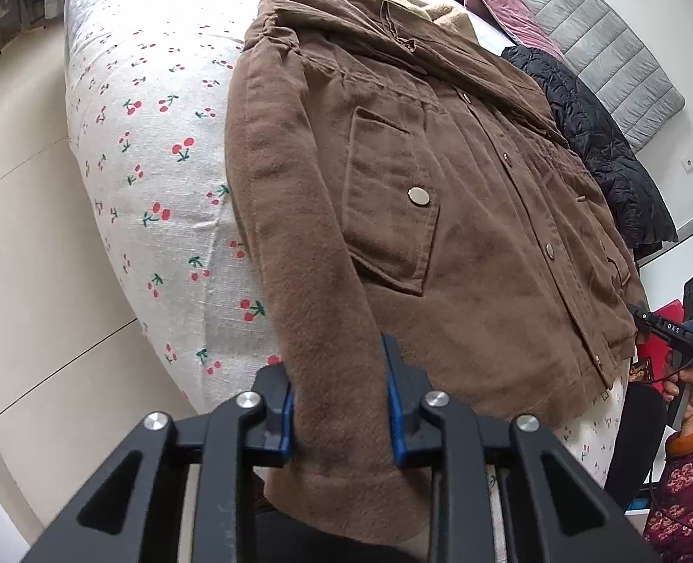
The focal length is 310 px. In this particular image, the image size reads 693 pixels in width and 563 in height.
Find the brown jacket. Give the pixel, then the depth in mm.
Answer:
[443,231], 180 mm

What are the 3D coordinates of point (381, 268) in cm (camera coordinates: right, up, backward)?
(1.8, 0.7, -15.5)

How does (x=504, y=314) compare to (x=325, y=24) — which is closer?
(x=504, y=314)

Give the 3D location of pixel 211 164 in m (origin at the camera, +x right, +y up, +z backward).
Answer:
(-0.075, 0.064, -0.150)

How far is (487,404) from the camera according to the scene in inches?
5.48

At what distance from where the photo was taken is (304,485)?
3.15 inches

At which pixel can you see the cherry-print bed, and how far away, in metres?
(153, 161), 0.142 metres

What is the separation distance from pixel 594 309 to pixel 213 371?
1.126 ft

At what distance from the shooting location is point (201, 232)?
0.140 metres

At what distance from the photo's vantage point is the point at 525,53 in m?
0.496

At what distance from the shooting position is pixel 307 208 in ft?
0.376

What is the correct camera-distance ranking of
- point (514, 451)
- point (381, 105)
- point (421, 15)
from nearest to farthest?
1. point (514, 451)
2. point (381, 105)
3. point (421, 15)

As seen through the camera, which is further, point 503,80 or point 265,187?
point 503,80

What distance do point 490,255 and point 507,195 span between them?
0.093 metres

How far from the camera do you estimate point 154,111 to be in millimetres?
147

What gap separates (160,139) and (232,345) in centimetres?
12.8

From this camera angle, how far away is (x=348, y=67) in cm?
22.6

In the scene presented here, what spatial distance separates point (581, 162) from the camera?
39.6 centimetres

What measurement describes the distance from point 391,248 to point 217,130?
125 millimetres
